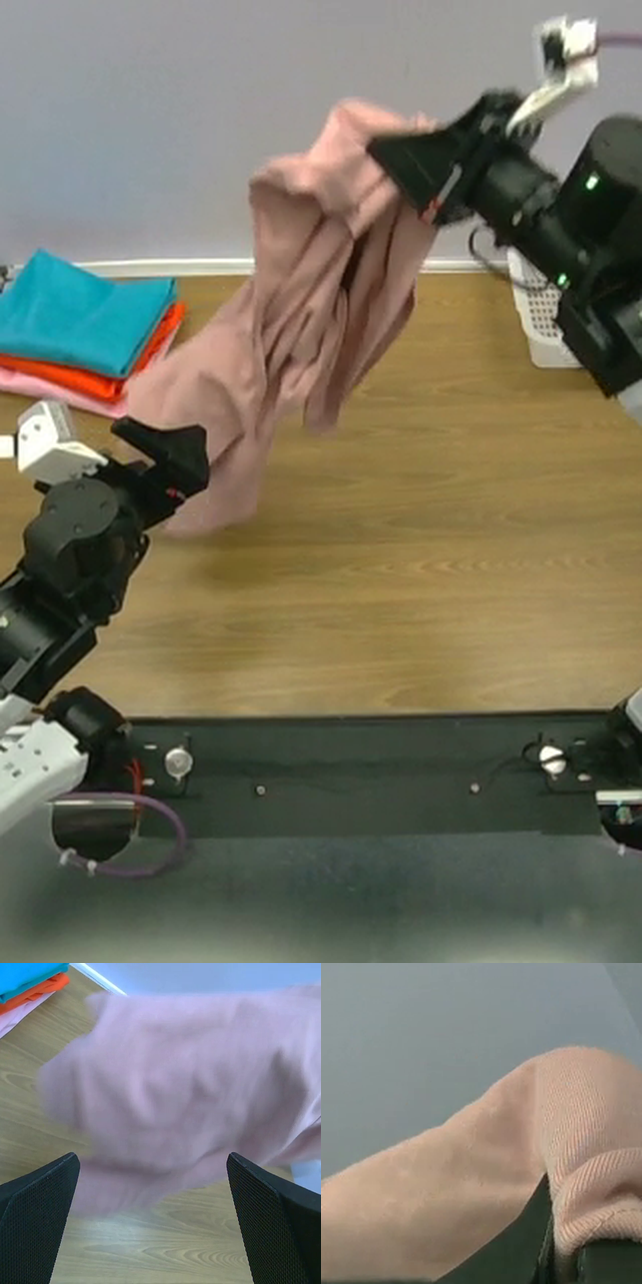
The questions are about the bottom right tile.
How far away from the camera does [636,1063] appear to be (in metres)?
0.896

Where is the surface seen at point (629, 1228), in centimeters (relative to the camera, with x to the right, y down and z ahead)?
(2.5, 1.8, 9.5)

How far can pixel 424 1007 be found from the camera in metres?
0.727

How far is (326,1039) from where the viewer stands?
2.253 feet

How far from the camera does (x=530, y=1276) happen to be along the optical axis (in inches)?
3.22

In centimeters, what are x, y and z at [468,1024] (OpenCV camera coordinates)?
(-1.5, -12.9, 75.7)

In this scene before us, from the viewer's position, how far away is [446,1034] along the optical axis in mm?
748

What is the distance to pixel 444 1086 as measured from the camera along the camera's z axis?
2.508 feet

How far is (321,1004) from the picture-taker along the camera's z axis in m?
0.675

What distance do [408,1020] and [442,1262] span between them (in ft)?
1.927

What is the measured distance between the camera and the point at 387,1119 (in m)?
0.742

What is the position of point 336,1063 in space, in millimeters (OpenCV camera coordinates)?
(-163, -69, 699)

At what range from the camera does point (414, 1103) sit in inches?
29.59
